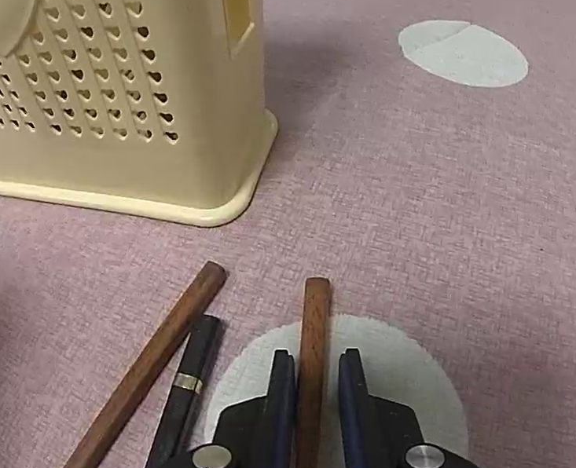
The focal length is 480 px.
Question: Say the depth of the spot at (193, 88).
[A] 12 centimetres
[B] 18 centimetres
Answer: [A] 12 centimetres

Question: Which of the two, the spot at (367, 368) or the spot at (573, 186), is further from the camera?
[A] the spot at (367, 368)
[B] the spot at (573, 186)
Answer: [B] the spot at (573, 186)

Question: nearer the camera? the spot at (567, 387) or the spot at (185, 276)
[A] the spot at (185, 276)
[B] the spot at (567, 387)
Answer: [B] the spot at (567, 387)

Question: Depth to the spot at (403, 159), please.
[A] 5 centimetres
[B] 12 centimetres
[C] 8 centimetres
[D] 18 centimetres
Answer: [D] 18 centimetres

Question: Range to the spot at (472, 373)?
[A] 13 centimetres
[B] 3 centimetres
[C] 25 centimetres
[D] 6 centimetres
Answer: [A] 13 centimetres

